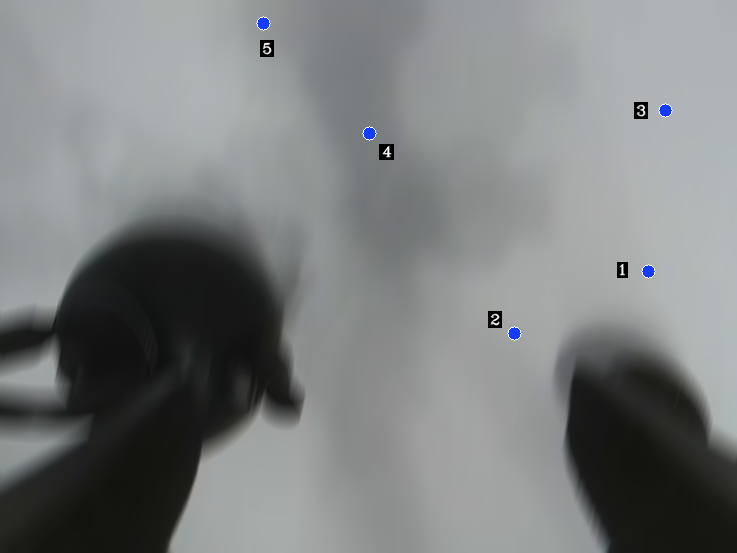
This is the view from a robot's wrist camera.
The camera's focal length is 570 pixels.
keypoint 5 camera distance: 331 millimetres
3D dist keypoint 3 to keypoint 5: 216 millimetres
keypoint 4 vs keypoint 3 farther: Keypoint 4
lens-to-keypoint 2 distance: 280 millimetres
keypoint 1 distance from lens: 250 millimetres
